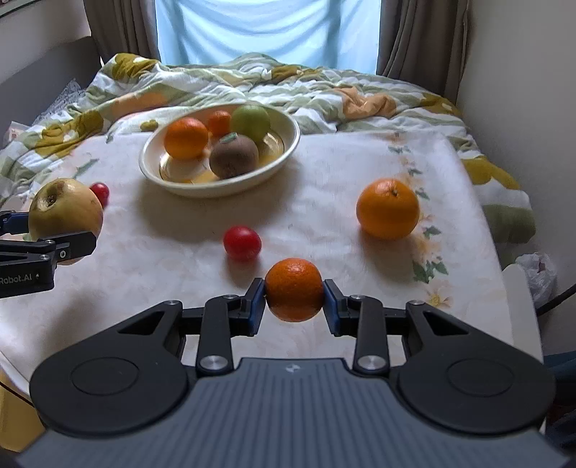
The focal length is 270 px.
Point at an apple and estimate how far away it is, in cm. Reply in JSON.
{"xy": [64, 207], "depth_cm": 13.8}
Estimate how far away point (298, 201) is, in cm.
26.5
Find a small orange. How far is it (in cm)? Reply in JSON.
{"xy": [387, 207], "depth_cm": 20.7}
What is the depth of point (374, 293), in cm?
19.7
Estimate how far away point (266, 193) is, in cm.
27.3
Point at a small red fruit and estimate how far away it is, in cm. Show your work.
Position in the image: (243, 244)
Endpoints: (223, 243), (261, 243)
Span in the image = 261 − 223 = 38 px
Physical span ≈ 3.1 cm
Depth = focal length × physical span ÷ span in the image = 270 × 3.1 ÷ 38 = 22.0 cm
